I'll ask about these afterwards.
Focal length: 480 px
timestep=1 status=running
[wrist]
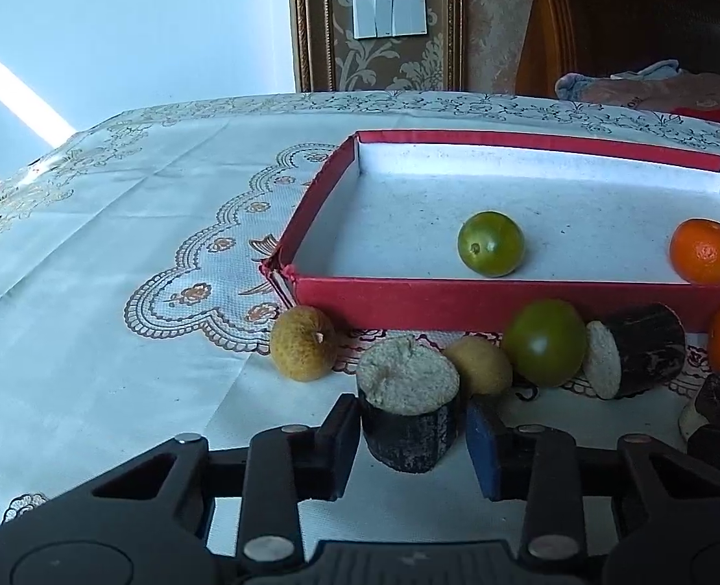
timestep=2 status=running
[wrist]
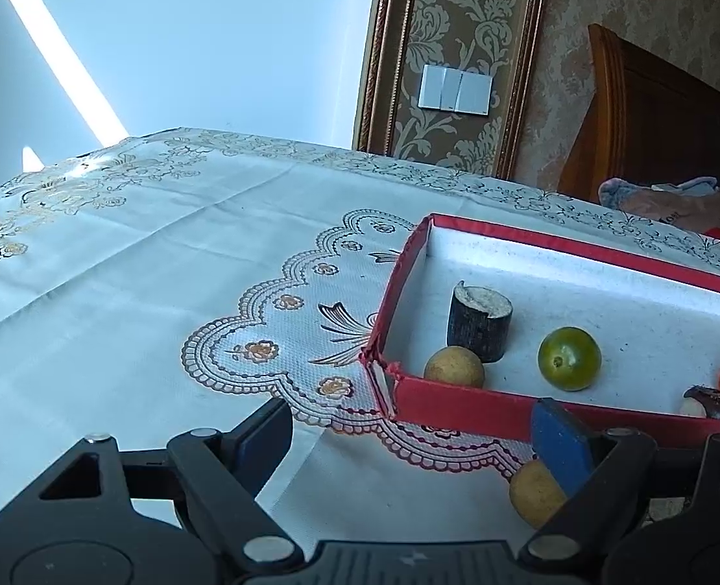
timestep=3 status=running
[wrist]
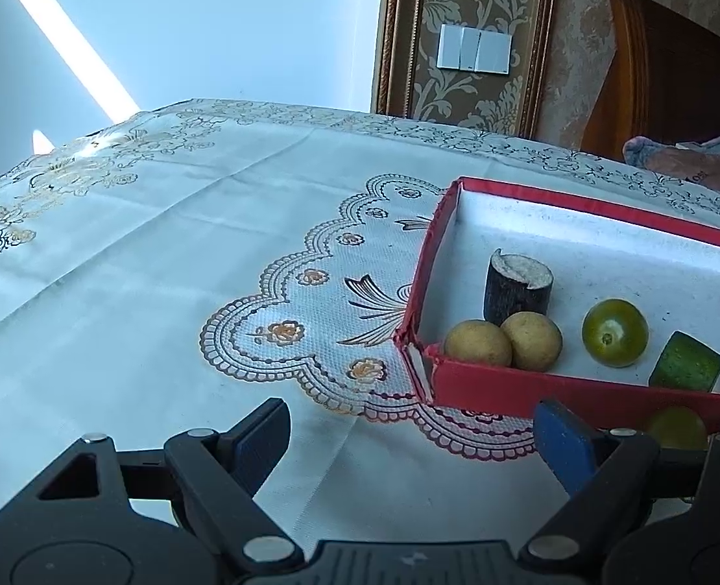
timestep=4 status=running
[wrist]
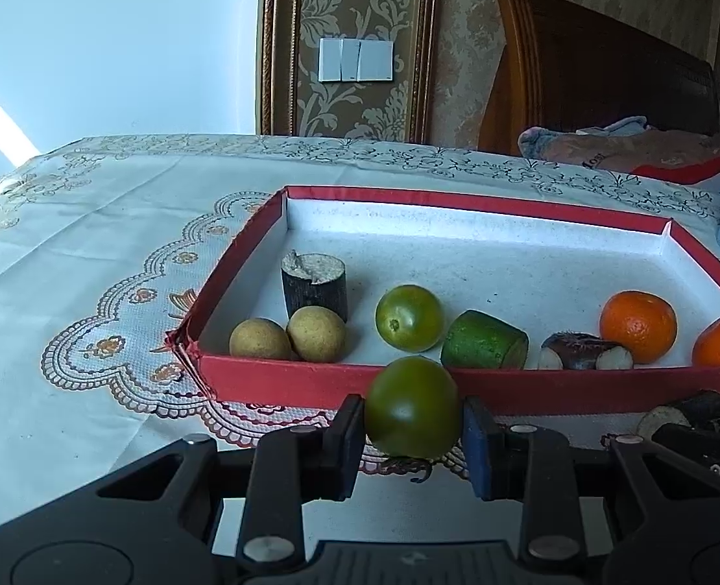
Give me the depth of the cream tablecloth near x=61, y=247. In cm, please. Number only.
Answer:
33.6
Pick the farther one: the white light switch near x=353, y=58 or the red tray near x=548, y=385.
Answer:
white light switch
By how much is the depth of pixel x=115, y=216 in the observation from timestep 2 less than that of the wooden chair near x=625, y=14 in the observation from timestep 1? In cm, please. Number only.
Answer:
76.2
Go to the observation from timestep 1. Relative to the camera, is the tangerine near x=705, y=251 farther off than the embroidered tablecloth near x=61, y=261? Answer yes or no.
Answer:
no
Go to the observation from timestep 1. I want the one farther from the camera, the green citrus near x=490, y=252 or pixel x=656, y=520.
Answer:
green citrus near x=490, y=252
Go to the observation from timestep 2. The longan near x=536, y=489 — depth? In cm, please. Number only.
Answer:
15.9
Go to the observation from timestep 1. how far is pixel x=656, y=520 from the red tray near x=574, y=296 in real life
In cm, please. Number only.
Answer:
14.2
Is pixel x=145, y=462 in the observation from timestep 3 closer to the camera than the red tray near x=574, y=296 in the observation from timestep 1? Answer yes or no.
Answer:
yes
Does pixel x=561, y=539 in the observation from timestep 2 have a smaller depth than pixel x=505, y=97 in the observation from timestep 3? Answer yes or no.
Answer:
yes
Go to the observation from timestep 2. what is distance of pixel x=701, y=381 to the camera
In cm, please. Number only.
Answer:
25.1
